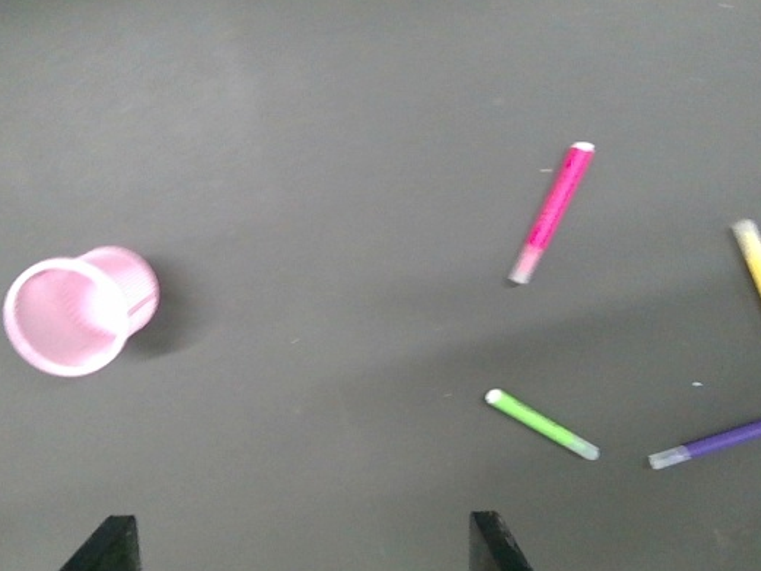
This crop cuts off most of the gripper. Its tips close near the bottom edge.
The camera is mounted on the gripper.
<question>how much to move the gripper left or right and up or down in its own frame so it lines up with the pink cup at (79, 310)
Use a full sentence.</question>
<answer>It's 23.0 cm to the left and 5.5 cm up in the gripper's frame.</answer>
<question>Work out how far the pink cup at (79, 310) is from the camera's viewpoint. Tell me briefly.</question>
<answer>The pink cup at (79, 310) sits 51.6 cm from the camera.</answer>
